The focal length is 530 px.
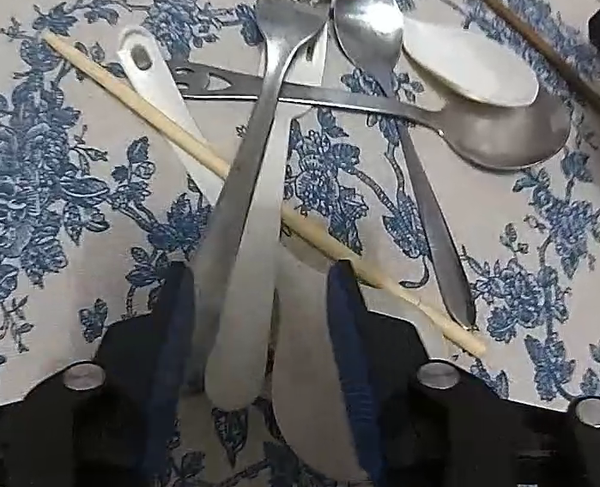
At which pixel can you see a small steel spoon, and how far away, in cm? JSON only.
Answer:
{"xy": [369, 25], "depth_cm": 18.9}

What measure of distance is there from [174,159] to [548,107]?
13.8cm

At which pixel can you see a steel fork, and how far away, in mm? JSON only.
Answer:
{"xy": [263, 111], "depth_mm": 178}

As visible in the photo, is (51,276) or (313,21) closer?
(51,276)

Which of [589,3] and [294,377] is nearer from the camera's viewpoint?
[294,377]

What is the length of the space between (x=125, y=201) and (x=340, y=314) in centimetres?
9.0

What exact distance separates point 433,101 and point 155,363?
0.505 ft

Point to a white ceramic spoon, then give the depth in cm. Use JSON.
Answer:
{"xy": [469, 69], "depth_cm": 18.9}

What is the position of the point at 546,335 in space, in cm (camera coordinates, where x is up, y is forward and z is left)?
(-3.5, 16.9, -8.6)

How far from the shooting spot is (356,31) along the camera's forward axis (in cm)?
19.0

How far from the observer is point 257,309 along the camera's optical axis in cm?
15.4

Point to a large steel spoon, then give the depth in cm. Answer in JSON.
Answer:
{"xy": [511, 131], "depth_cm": 18.1}

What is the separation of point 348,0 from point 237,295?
0.120 metres

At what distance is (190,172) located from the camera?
0.566ft

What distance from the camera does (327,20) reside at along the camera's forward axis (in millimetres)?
184

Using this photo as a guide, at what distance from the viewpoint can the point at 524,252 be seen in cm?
17.9

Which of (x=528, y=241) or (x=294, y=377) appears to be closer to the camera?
(x=294, y=377)

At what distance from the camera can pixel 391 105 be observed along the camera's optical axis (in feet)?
0.630

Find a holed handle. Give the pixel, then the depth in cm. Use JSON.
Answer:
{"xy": [142, 59], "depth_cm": 18.3}

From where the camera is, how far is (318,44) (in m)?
0.192

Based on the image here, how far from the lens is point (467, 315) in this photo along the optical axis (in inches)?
6.65

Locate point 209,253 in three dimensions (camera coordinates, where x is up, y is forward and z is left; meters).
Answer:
(-0.003, 0.157, 0.027)

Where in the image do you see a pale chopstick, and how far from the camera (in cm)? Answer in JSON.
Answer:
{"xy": [160, 120], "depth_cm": 17.5}
